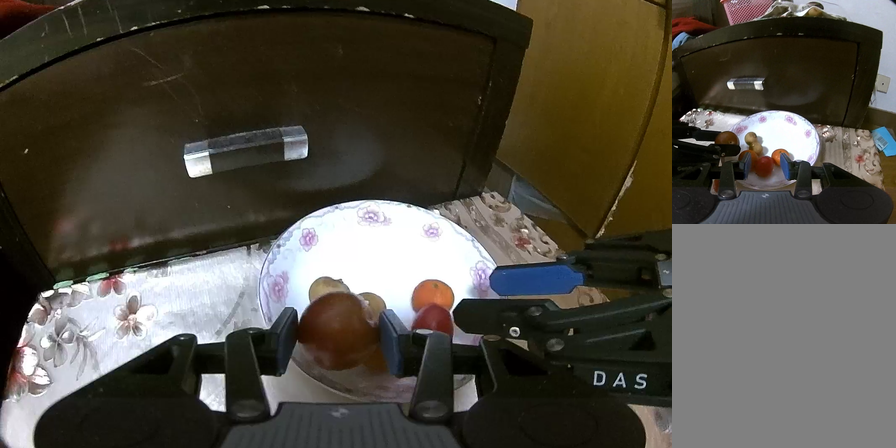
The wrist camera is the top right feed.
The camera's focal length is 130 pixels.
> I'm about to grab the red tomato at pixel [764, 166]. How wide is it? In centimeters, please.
around 2.7 cm
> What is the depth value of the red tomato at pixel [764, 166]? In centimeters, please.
around 18.9 cm
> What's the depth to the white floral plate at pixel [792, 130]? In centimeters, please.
around 26.9 cm
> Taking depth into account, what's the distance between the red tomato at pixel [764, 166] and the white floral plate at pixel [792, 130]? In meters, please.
around 0.110 m
